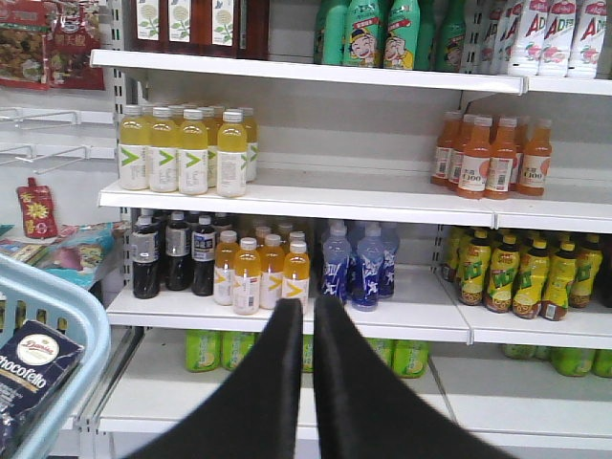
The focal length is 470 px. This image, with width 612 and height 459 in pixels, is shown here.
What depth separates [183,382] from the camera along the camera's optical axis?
1.280 m

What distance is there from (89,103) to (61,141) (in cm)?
13.3

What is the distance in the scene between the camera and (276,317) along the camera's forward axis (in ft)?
0.345

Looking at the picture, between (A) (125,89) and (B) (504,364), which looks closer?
(A) (125,89)

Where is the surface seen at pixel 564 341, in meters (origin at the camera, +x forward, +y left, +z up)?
(1.161, -0.641, -0.313)

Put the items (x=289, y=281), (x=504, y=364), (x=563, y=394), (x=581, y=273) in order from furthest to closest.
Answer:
(x=504, y=364) → (x=563, y=394) → (x=581, y=273) → (x=289, y=281)

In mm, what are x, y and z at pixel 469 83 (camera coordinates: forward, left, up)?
(948, -333, 259)

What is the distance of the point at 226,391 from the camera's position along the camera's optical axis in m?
0.076

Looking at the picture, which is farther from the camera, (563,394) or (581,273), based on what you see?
(563,394)

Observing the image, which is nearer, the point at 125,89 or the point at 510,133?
the point at 510,133

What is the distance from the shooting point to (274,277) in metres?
1.131

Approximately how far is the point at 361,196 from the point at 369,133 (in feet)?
0.843

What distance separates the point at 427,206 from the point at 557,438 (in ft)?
2.228

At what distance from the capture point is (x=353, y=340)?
0.094 m

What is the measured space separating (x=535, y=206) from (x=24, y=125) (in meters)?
1.334

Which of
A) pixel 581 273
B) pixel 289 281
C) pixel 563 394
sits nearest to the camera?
pixel 289 281

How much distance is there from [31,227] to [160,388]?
580mm

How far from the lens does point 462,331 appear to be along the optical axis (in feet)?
3.792

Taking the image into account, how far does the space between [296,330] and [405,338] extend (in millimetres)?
1124

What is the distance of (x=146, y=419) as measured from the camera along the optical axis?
1.158 metres

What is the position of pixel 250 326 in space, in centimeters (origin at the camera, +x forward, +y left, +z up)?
(114.1, 12.5, -27.2)

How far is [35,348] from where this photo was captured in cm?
29.6

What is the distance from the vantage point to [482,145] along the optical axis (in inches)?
44.67
